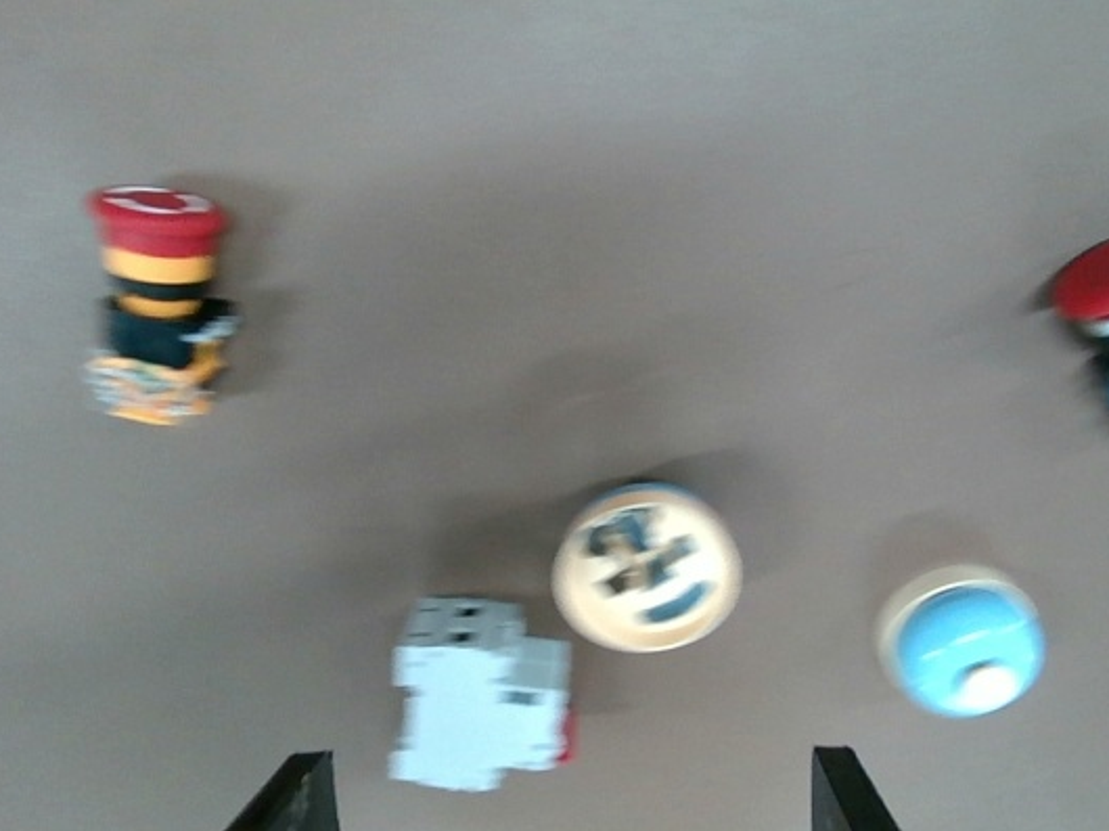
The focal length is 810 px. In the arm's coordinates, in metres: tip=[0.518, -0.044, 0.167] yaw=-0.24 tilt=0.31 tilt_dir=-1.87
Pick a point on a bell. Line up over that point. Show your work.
Bell: at (963, 641)
Spot straight below the gripper: (601, 440)
Gap right in the picture ≈ 0.147 m
Gap up in the picture ≈ -0.077 m
Picture right, in the arm's axes = (cos(yaw), sin(yaw)) = (cos(-0.24), sin(-0.24)) = (0.971, -0.238)
Picture up, in the arm's axes = (-sin(yaw), cos(yaw)) = (0.238, 0.971)
Move = gap right × picture right + gap up × picture up = 0.147 × (0.971, -0.238) + (-0.077) × (0.238, 0.971) = (0.124, -0.110) m
Goal = tip + move = (0.518, -0.044) + (0.124, -0.110) = (0.642, -0.154) m
Length of the move = √(0.124² + (-0.110)²) = 0.166 m
Lined up to begin with (within 0.02 m)? 0.166 ≥ 0.02, so no
